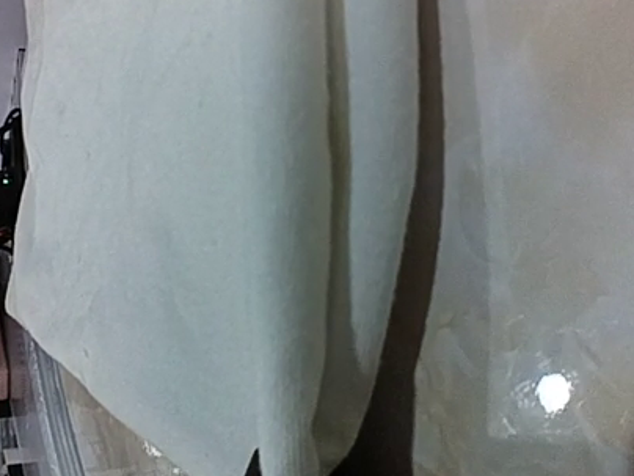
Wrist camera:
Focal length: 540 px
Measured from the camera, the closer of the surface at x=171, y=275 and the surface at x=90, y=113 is the surface at x=171, y=275.
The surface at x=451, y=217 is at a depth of 8 centimetres.
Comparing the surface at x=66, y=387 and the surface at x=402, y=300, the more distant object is the surface at x=66, y=387.
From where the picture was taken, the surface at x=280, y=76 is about 8 centimetres away.
